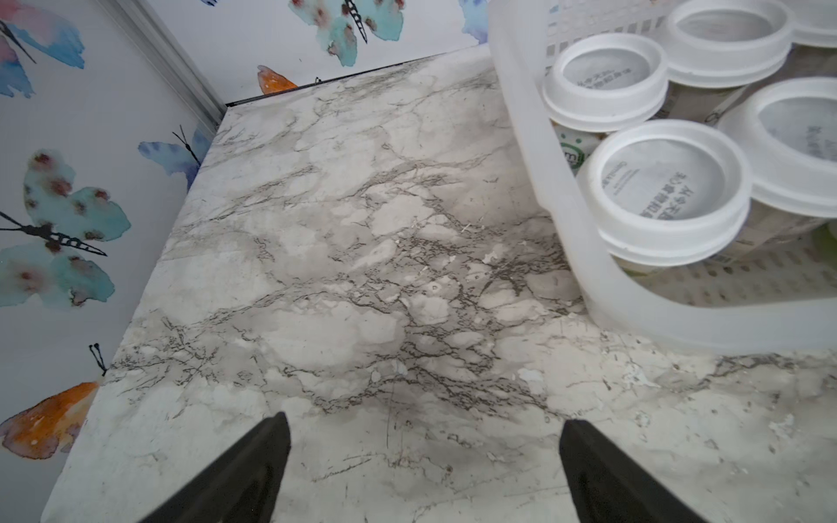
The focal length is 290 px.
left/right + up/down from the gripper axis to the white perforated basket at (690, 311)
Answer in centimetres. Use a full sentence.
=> The alignment correction needed for the white perforated basket at (690, 311) in the gripper's own frame is 8.3 centimetres to the right and 3.5 centimetres up.
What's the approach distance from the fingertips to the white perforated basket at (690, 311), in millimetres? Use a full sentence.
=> The remaining forward travel before the fingers are even with the white perforated basket at (690, 311) is 13 millimetres.
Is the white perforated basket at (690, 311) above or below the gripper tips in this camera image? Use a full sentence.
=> The white perforated basket at (690, 311) appears above the gripper tips in the camera image.
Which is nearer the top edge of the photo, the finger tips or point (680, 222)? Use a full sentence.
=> Point (680, 222) is closer to the top edge than the finger tips.
